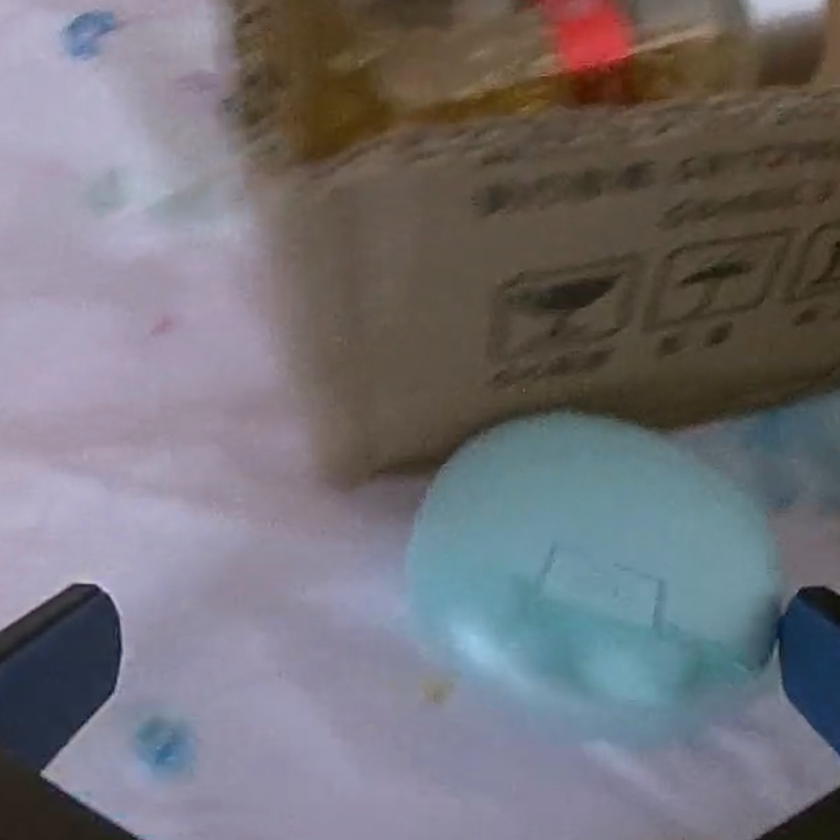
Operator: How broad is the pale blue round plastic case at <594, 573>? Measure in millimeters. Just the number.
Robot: 55
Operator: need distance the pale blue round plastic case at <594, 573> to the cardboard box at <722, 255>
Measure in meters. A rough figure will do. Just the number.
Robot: 0.05
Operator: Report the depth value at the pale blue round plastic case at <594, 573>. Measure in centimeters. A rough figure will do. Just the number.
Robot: 13
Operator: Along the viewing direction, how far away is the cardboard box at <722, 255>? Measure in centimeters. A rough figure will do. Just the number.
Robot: 14
